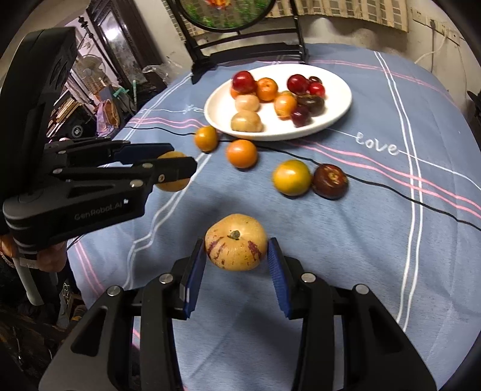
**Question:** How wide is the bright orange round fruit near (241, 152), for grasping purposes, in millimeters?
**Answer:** 39 mm

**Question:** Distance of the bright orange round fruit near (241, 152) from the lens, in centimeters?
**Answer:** 22.3 cm

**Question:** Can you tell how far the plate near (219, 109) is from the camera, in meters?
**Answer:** 0.318 m

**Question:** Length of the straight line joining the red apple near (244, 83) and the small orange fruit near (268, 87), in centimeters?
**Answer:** 4.3 cm

